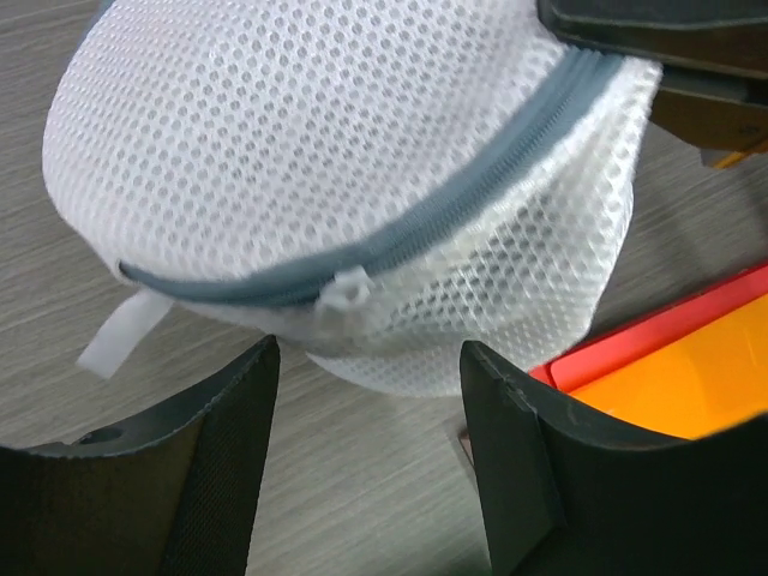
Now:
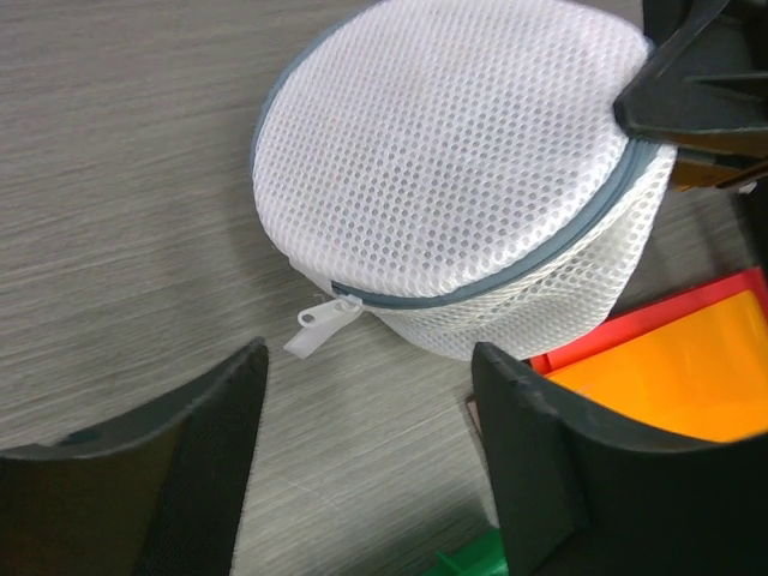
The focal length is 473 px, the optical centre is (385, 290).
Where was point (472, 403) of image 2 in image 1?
[466, 439]
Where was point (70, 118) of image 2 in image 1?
out of view
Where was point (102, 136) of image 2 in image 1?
[23, 178]
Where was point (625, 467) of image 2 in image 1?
on the gripper
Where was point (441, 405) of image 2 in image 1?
[429, 443]
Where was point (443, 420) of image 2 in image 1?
[433, 461]
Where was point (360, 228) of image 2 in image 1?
moved
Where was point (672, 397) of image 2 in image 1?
[720, 416]
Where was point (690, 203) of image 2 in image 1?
[735, 166]
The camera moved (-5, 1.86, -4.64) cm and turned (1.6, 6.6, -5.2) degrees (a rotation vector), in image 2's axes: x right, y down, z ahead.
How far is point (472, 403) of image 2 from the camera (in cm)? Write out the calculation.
Same point in image 1: (466, 439)
Lens distortion: small
Corrected for the turn = (466, 439) rotated by (-1.6, -6.6, 5.2) degrees = (397, 456)
Parallax in x = 397 - 472 = -75 px
Pixels from centre = 397 - 385 = 12 px
Depth = (focal length * move right - pixels from centre * move ahead) / parallax = (473 * (-5) - 12 * (-4.64)) / (-75) = (-2365 - (-55.68)) / (-75) = -2309.32 / (-75) = 30.8 cm
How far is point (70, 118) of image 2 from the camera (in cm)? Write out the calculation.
Same point in image 1: out of view, so can't triangulate
Estimated depth ≈ 27.3 cm
